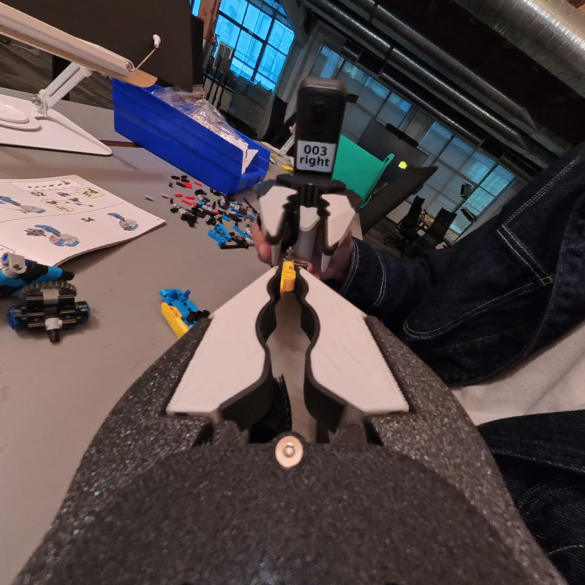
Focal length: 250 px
is point (467,244) closer than 0.6 meters to the camera
True or false? true
Which would the camera see as farther away: point (154,491) or point (280,209)? Tell me briefly. It would be point (280,209).
Roughly how far is point (547,491) from point (577,420) in the actual scene? Tell me briefly. Somewhere around 0.055 meters.
If I'm looking through this camera, how far away is point (547,491)? Tell me briefly. I'd estimate 0.175 meters.
Point (17,423) — depth? Tell me briefly. The camera is 0.133 meters from point (17,423).
Give me the depth of point (7,291). Tell me briefly. I'd estimate 0.168 meters.
Say the depth of point (577,420). Tell me briefly. 0.174 meters, roughly.
